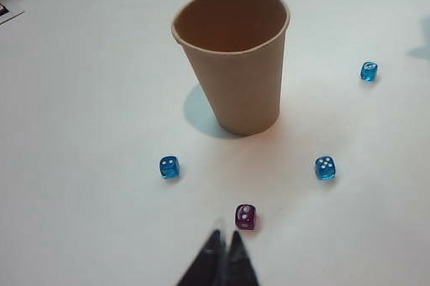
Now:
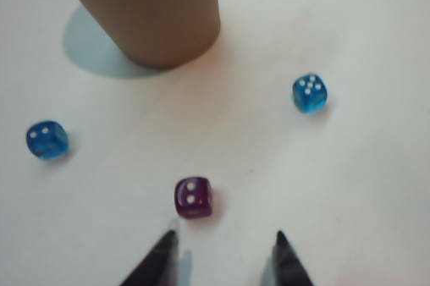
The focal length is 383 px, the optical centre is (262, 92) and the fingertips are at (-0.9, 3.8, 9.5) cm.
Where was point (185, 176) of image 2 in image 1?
[243, 203]
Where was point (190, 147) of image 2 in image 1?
[248, 187]
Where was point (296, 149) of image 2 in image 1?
[311, 201]
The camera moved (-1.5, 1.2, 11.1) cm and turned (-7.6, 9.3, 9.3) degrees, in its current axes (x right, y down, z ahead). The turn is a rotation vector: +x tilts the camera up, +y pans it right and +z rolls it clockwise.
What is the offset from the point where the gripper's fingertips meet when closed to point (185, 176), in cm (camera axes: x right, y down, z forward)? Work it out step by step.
Match in image 1: (243, 203)
Lens distortion: small, but the point shifts too little to triangulate reliably
Depth ≈ 15.4 cm
Right of the camera = (x - centre x) * depth / focal length = (185 - 262) * 15.4 / 383 = -3.1 cm
Down from the camera = (y - centre y) * depth / focal length = (176 - 92) * 15.4 / 383 = 3.4 cm
From the fingertips = (right, down, depth) - fingertips = (-3.1, 3.4, 15.4) - (-0.9, 3.8, 9.5) = (-2.2, -0.4, 5.9) cm
Between the fingers? no
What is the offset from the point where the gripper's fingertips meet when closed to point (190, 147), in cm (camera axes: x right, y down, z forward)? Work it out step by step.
Match in image 1: (248, 187)
Lens distortion: small
Corrected for the turn = (248, 187) rotated by (7.6, -9.3, -9.3) degrees = (198, 142)
Disparity in x = 198 - 190 = 8 px, too small to triangulate
Depth ≈ 16.1 cm
Right of the camera = (x - centre x) * depth / focal length = (190 - 262) * 16.1 / 383 = -3.0 cm
Down from the camera = (y - centre y) * depth / focal length = (147 - 92) * 16.1 / 383 = 2.3 cm
From the fingertips = (right, down, depth) - fingertips = (-3.0, 2.3, 16.1) - (-0.9, 3.8, 9.5) = (-2.1, -1.5, 6.6) cm
Between the fingers? no
